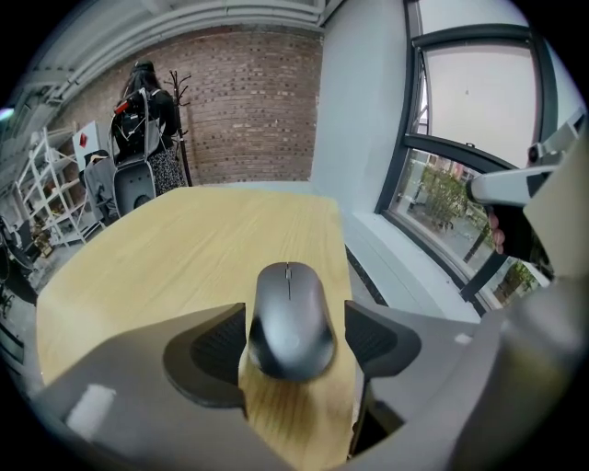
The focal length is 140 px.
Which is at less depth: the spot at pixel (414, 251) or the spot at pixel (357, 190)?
spot at pixel (414, 251)
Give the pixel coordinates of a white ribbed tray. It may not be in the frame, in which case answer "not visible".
not visible
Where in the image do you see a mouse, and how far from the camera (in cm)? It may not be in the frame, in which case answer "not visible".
(290, 317), 8 cm
